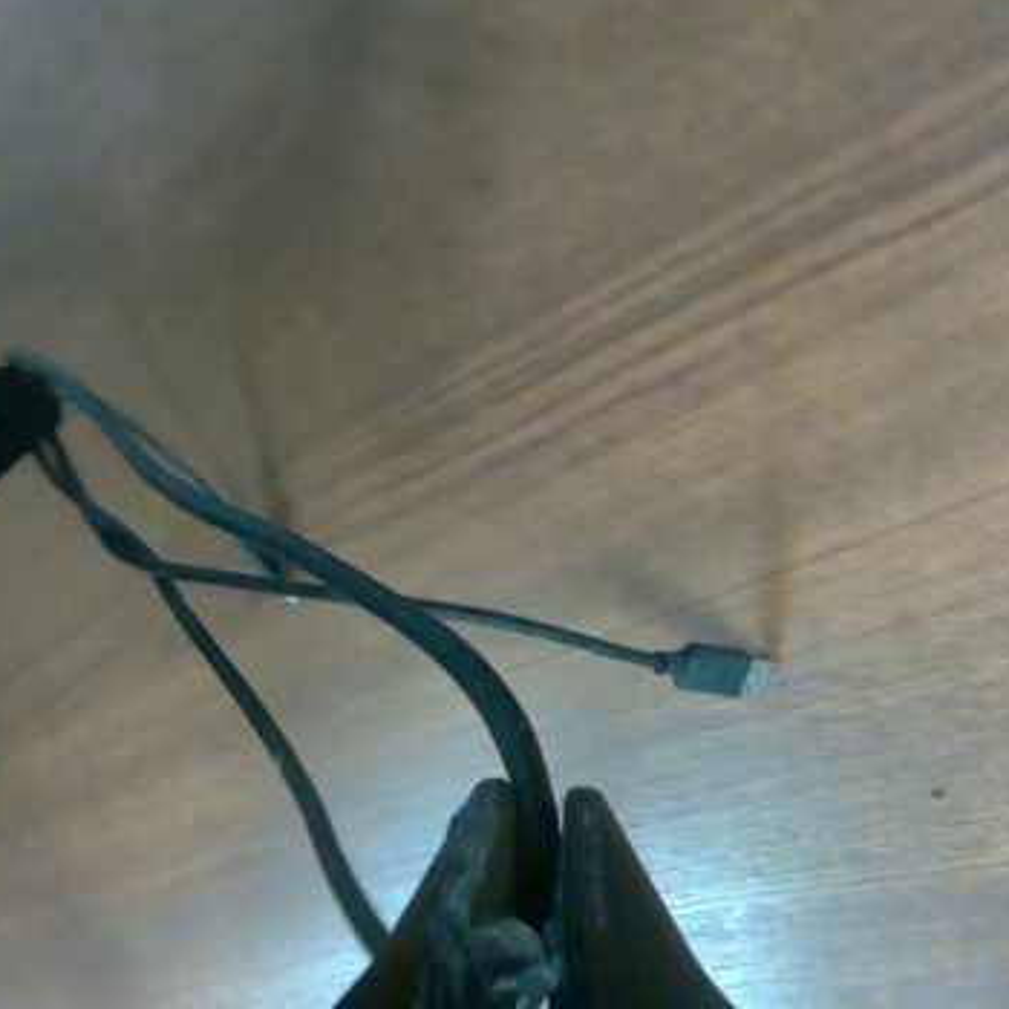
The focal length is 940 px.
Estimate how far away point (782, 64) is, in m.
0.251
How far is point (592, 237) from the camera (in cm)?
28.9
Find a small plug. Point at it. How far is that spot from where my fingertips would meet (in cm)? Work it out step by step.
Where the fingertips would meet: at (552, 832), depth ≈ 9.5 cm
Small plug: at (725, 673), depth ≈ 30.2 cm
Forward = object depth - fingertip depth = 30.2 - 9.5 = 20.7 cm
Right of the fingertips ≈ 5.5 cm
Down from the fingertips ≈ 2.5 cm
Distance = sqrt(forward^2 + right^2 + down^2) = sqrt(20.7^2 + 5.5^2 + 2.5^2) = 21.6 cm
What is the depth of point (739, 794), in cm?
31.0
